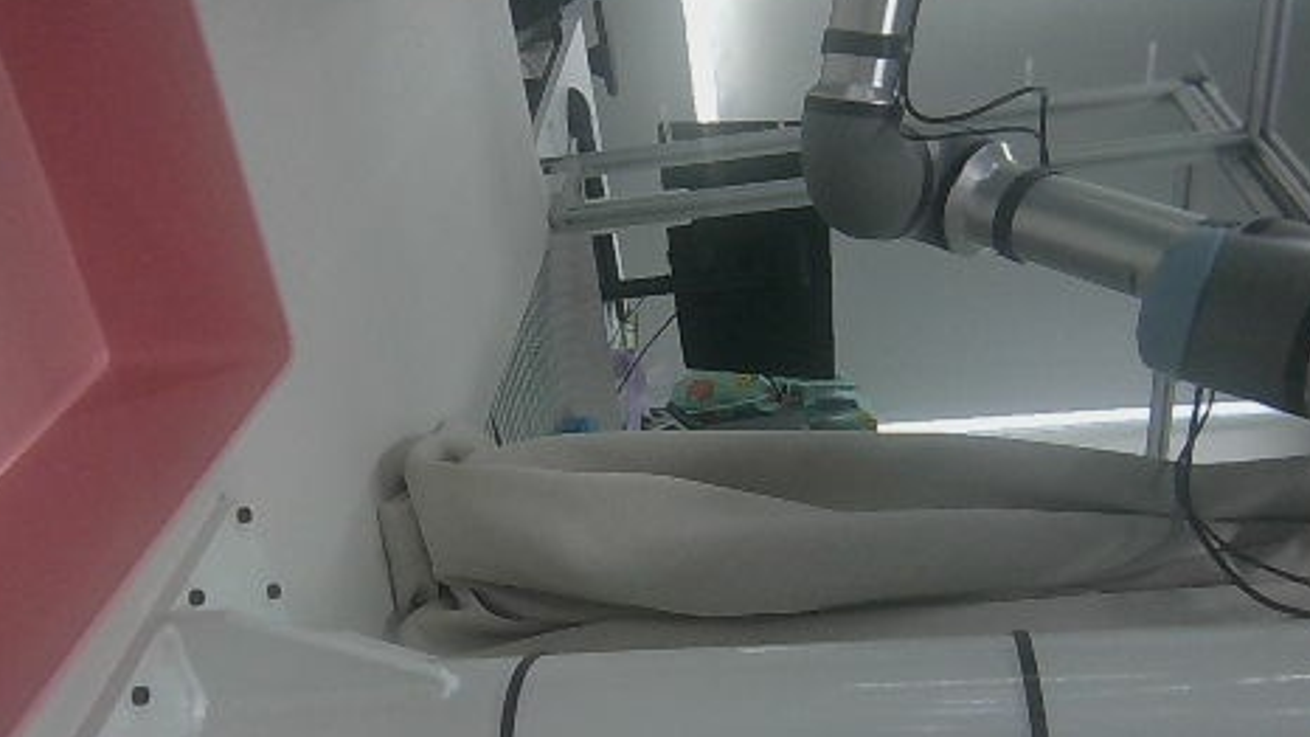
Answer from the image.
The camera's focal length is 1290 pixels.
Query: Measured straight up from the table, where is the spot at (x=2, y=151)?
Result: 0 mm
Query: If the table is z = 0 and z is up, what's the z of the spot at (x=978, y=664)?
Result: 429 mm
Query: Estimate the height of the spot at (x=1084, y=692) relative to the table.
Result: 474 mm
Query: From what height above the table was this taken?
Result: 366 mm
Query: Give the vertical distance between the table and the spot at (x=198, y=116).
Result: 88 mm
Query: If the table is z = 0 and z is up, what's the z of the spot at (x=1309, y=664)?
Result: 572 mm
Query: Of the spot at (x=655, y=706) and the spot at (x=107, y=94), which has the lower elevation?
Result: The spot at (x=107, y=94)
